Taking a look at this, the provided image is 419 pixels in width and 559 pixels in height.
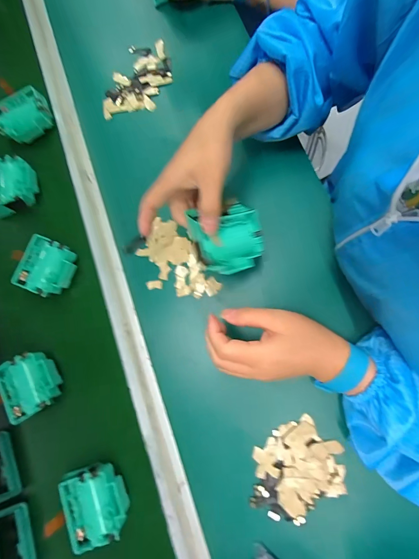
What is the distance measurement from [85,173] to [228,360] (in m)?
0.352

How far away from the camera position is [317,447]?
0.354m

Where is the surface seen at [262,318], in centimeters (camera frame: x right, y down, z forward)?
(5.5, 4.0, 31.5)

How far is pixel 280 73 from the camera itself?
1.087 feet

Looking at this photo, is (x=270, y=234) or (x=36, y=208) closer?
(x=36, y=208)

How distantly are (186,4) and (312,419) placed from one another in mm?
637

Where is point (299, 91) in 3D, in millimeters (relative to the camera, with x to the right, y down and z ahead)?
(100, -208, 327)

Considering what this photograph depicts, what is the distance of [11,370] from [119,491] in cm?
19.9

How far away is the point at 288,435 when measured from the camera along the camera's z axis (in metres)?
0.362

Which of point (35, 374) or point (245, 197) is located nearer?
point (35, 374)

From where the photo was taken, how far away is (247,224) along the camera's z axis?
34.5cm

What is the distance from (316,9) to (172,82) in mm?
225

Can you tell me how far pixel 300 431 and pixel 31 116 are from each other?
0.575 metres

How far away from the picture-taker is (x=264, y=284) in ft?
1.812

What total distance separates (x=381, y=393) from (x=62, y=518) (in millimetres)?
376

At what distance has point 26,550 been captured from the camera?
381 mm

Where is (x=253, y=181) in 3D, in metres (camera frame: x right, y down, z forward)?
(0.071, -0.159, 0.484)

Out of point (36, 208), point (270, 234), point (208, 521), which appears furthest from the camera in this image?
point (270, 234)

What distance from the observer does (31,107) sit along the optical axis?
17.47 inches

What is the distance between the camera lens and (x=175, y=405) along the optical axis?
39.7cm

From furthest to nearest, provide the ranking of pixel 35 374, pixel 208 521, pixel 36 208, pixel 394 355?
1. pixel 36 208
2. pixel 35 374
3. pixel 208 521
4. pixel 394 355

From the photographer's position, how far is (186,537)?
0.367m

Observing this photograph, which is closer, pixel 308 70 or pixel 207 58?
pixel 308 70
